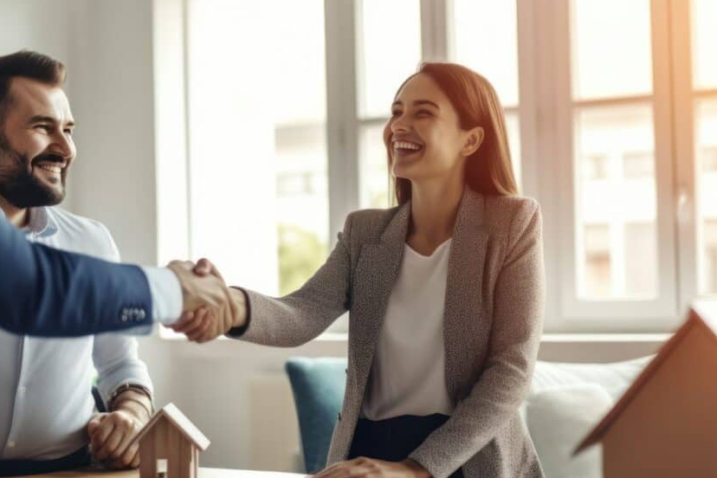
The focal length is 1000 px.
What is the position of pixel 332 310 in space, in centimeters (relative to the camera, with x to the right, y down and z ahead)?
(-5, 15, 214)

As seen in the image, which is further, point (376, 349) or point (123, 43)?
point (123, 43)

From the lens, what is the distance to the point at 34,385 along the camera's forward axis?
1.92 meters

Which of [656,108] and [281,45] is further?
[281,45]

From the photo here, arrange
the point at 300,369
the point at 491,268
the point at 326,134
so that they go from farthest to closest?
the point at 326,134 > the point at 300,369 > the point at 491,268

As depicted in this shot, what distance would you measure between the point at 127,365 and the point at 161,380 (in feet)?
6.89

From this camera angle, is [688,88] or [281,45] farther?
[281,45]

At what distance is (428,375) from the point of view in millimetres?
2038

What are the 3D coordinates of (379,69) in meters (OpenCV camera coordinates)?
(0.08, -0.66, 3.91)

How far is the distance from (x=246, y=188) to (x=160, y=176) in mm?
494

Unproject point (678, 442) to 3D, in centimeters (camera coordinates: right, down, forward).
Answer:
(31, 20, 98)

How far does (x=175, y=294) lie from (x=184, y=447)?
1.26 feet

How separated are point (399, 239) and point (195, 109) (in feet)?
7.66

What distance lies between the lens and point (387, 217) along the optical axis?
7.40 feet

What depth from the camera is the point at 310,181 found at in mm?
6577

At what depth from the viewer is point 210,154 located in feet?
14.3

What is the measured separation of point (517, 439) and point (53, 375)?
3.09 feet

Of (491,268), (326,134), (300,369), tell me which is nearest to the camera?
(491,268)

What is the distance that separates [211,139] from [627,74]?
1.78m

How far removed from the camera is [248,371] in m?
3.93

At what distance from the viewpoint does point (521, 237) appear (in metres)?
2.08

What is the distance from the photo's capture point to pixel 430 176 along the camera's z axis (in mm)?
2226

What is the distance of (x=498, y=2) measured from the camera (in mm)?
3720
